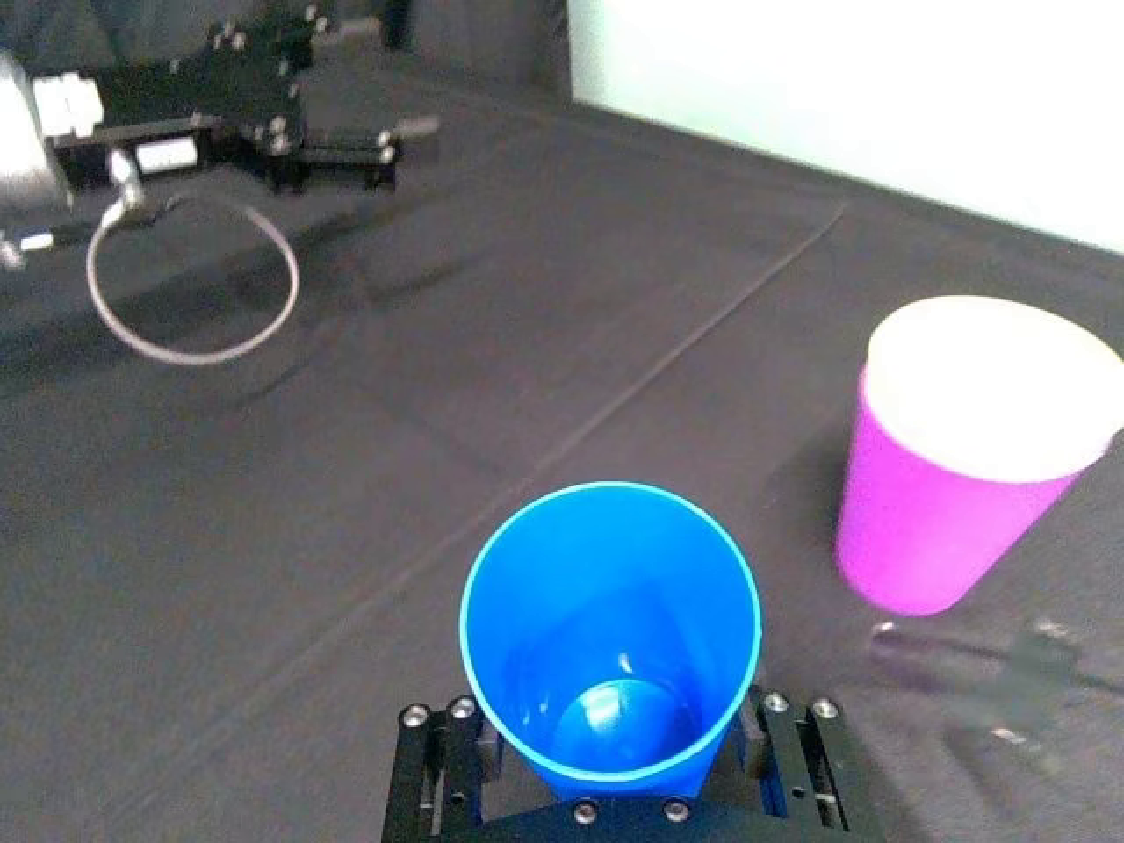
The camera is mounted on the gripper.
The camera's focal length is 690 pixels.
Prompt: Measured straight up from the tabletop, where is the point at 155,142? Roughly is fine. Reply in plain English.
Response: Relative to the tabletop, the height of the point at 155,142 is 12 cm.

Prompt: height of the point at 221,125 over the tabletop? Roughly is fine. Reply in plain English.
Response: Relative to the tabletop, the height of the point at 221,125 is 12 cm.

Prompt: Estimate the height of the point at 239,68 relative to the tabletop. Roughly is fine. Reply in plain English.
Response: The point at 239,68 is 13 cm above the tabletop.

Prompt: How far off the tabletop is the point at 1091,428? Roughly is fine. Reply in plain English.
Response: The point at 1091,428 is 9 cm above the tabletop.

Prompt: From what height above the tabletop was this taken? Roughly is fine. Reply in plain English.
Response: The camera is 22 cm above the tabletop.

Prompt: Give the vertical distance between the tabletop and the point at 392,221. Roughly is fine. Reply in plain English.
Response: Measured up from the tabletop, the point at 392,221 is at 0 cm.

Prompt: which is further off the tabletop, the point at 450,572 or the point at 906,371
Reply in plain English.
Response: The one that's higher is the point at 906,371.

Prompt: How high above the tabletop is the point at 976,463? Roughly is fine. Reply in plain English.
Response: Relative to the tabletop, the height of the point at 976,463 is 9 cm.

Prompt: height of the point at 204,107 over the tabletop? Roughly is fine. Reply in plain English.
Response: The point at 204,107 is 12 cm above the tabletop.

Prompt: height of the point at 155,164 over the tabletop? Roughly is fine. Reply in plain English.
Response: Relative to the tabletop, the height of the point at 155,164 is 11 cm.

